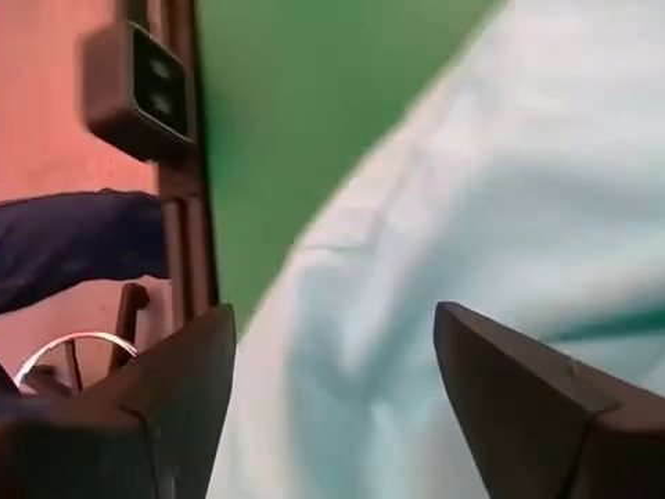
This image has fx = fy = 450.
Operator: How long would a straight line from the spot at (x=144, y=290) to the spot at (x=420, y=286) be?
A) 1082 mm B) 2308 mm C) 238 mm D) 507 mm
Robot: A
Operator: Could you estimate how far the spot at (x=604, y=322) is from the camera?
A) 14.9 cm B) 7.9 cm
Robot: A
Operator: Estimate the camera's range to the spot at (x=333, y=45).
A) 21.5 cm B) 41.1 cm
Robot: A
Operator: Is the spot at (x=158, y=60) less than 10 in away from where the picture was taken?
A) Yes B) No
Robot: A
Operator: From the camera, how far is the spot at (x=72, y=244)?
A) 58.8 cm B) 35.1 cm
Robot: A
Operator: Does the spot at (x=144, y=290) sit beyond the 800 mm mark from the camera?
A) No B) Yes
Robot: B
